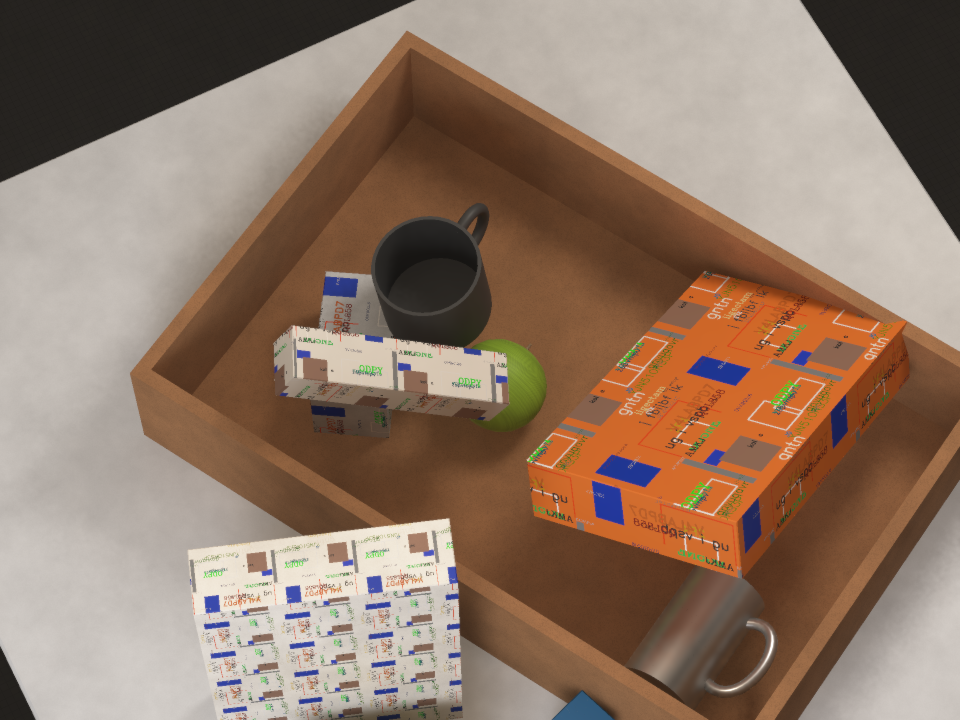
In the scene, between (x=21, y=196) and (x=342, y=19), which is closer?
(x=21, y=196)

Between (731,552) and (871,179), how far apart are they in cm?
50.5

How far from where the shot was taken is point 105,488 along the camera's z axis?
279.6cm

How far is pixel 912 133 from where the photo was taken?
386.1 cm

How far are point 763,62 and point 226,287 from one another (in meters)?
0.557

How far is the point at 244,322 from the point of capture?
9.351ft

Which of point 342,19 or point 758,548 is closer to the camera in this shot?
point 758,548

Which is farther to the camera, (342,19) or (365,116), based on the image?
(342,19)

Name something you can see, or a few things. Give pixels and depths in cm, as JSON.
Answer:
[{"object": "mug", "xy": [703, 638], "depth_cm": 265.9}]

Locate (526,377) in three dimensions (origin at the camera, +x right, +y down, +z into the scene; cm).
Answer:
(3.9, 1.5, 275.6)

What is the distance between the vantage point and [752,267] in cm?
278.9

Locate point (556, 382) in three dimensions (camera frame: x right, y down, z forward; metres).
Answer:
(0.066, 0.019, 2.834)

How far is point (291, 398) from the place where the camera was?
282.9cm

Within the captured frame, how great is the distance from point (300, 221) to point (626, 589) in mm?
427

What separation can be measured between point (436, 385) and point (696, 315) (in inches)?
9.52

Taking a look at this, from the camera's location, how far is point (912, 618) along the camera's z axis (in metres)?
2.738

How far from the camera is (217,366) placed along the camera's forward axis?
284.3 centimetres

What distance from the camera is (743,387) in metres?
2.676
